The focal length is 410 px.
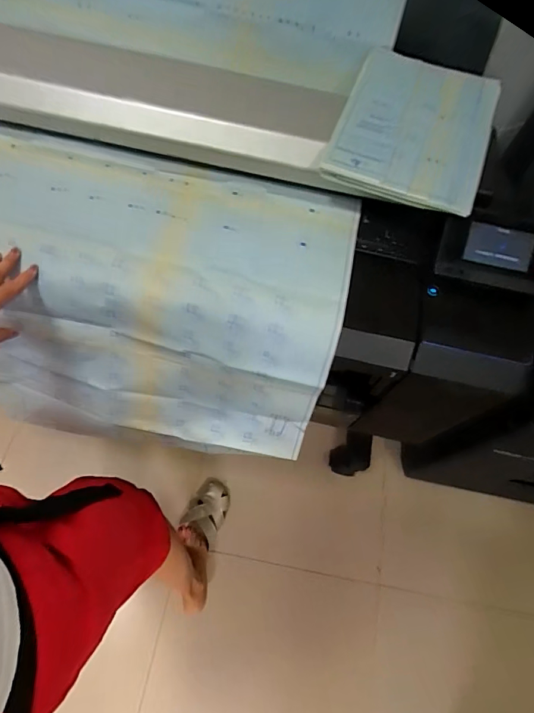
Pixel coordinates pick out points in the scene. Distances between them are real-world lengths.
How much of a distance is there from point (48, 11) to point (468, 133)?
0.777 meters

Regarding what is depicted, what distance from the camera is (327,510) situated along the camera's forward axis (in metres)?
1.296

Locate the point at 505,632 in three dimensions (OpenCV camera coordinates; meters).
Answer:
(1.092, 1.263, 1.896)

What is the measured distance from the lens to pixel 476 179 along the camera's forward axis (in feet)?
1.912

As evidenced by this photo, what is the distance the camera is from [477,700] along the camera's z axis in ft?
5.934

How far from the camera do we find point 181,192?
655 millimetres

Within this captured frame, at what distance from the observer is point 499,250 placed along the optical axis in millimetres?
584

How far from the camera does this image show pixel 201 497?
1273 mm

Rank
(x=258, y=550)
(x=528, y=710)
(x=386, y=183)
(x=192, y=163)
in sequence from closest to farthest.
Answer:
1. (x=386, y=183)
2. (x=192, y=163)
3. (x=258, y=550)
4. (x=528, y=710)

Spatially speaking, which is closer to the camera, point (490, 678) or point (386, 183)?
point (386, 183)

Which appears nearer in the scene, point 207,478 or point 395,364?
point 395,364

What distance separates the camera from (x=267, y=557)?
1.244m

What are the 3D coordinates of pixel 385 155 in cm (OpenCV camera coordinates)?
(16.7, -28.3, 58.3)

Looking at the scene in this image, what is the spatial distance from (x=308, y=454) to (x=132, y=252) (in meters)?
0.962

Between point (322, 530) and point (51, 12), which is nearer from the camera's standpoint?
point (51, 12)

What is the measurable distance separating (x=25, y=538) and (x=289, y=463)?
102.1cm

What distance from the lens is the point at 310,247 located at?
2.026ft

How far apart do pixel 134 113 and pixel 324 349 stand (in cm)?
46.3

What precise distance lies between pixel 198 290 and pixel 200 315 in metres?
0.036

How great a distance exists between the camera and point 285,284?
0.592 metres

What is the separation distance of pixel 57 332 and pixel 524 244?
704 millimetres

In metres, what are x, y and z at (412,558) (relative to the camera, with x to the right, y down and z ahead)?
(0.464, 0.642, 1.315)

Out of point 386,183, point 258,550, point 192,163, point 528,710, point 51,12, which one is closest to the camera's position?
point 386,183
